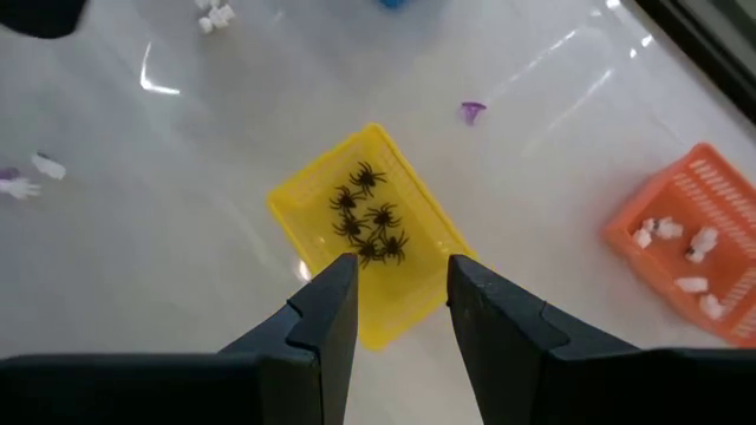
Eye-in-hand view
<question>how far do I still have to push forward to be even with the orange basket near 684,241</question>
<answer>Roughly 24.0 cm.</answer>
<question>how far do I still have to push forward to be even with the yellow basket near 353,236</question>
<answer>Roughly 23.0 cm.</answer>
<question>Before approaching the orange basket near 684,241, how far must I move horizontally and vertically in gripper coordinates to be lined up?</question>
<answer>To center the orange basket near 684,241 on the tool axis, the gripper moves 29.0 cm right and 10.3 cm down.</answer>
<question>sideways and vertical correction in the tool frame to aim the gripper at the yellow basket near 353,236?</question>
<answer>Aligning the claw with the yellow basket near 353,236 in the gripper's own frame takes 3.1 cm left and 9.3 cm down.</answer>
